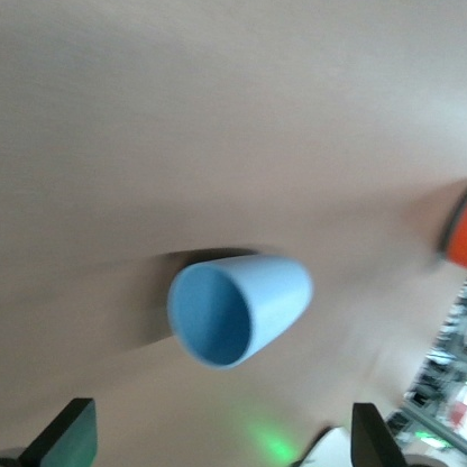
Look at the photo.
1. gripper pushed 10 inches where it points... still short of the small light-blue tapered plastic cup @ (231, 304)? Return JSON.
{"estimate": false}
